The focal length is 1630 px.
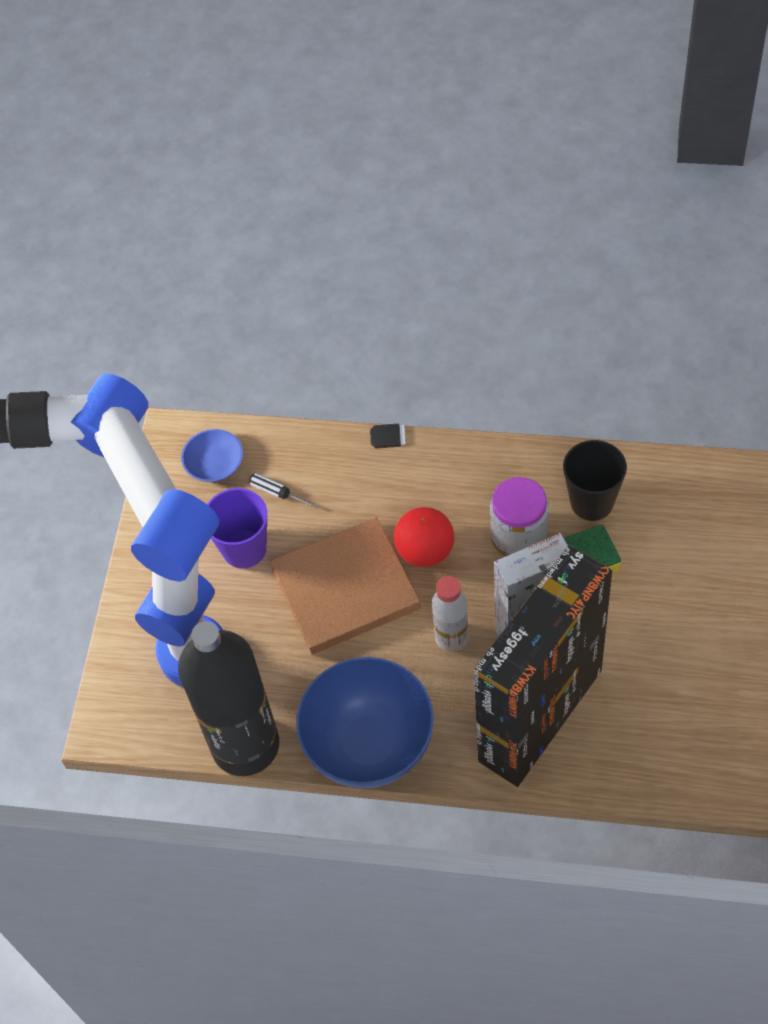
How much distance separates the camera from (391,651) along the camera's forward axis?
6.937 feet

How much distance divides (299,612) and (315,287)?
59.00 inches

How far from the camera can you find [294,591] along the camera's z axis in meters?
2.15

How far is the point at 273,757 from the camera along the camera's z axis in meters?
2.04

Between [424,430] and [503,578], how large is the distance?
0.40 m

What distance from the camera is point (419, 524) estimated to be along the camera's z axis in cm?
212.4

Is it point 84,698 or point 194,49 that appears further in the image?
point 194,49

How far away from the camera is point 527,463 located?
2247 mm

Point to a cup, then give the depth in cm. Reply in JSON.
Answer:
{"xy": [240, 527], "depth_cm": 221.2}

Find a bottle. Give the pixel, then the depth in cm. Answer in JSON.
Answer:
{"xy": [450, 615], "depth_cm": 202.3}

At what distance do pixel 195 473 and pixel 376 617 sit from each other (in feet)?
1.14

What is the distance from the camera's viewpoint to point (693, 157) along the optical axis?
3580mm

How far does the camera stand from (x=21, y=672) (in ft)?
10.08

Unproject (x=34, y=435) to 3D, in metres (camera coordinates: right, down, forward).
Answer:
(-0.420, -0.092, 1.963)

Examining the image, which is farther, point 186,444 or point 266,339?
point 266,339

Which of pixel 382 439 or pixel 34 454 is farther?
pixel 34 454

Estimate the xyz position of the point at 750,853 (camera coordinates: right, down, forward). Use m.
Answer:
(0.628, 0.586, 2.800)

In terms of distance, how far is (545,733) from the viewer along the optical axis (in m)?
1.99

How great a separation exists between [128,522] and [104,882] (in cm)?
66.9
